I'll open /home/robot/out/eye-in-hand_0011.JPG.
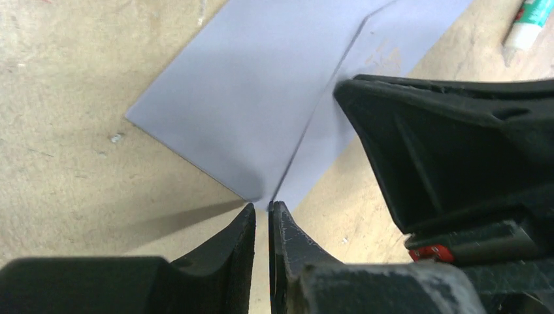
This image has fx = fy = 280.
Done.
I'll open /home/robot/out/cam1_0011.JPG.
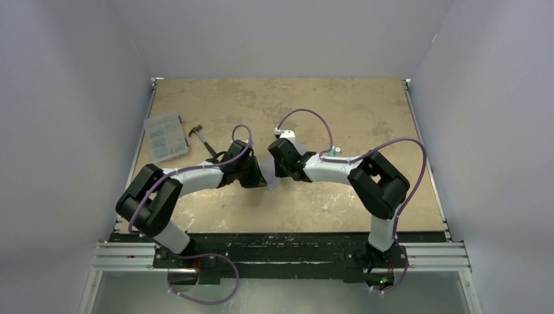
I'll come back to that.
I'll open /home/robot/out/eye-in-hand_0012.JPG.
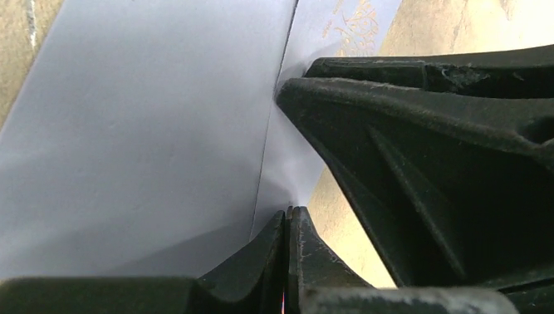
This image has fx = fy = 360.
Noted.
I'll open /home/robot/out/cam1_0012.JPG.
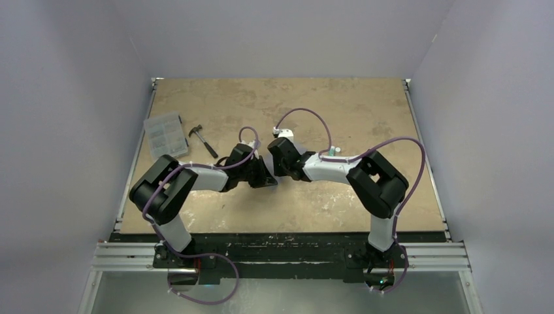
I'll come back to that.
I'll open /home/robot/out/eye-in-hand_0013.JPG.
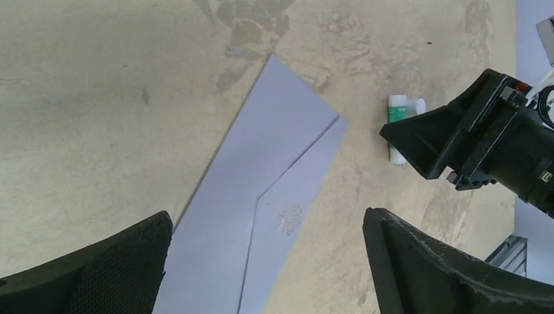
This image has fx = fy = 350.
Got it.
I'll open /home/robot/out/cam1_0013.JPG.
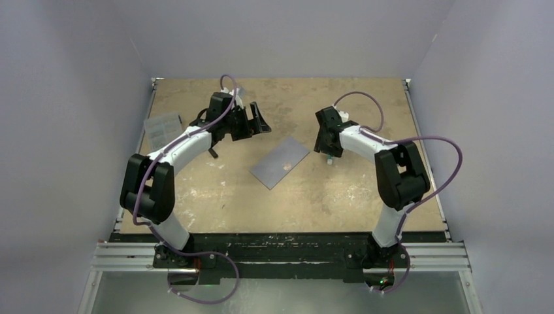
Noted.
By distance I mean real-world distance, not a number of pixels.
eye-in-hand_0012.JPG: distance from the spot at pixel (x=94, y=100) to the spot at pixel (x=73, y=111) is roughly 0.5 cm
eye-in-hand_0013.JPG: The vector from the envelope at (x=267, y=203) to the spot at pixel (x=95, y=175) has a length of 13.6 cm.
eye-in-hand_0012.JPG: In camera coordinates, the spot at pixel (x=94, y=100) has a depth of 9.2 cm.
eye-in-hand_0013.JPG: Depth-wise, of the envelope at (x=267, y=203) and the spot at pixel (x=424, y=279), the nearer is the spot at pixel (x=424, y=279).
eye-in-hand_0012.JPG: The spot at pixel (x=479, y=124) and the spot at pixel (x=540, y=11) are 31.1 cm apart.
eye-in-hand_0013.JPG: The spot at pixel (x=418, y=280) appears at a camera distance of 8.7 cm.
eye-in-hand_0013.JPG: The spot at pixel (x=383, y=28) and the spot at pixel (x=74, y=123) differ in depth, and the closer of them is the spot at pixel (x=74, y=123).
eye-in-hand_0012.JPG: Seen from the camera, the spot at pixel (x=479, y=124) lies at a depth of 7.2 cm.
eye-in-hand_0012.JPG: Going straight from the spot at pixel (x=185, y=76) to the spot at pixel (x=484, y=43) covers 22.0 cm.
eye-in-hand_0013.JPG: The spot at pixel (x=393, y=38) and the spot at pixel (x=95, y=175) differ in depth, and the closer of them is the spot at pixel (x=95, y=175).
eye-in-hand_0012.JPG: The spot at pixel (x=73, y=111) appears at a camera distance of 9.0 cm.
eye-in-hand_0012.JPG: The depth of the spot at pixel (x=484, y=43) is 23.3 cm.
